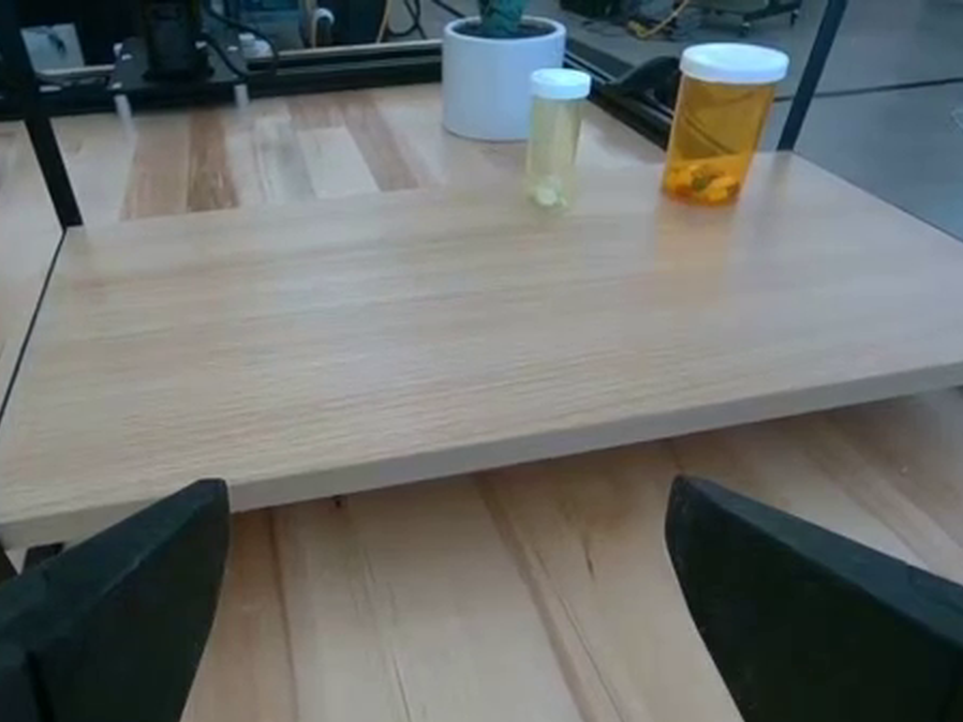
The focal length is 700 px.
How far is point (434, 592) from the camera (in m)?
0.238
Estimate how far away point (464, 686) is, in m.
0.212
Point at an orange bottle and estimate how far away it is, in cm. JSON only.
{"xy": [719, 118], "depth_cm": 34.1}
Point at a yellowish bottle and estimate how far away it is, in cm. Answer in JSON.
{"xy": [556, 131], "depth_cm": 33.9}
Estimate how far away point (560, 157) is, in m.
0.351
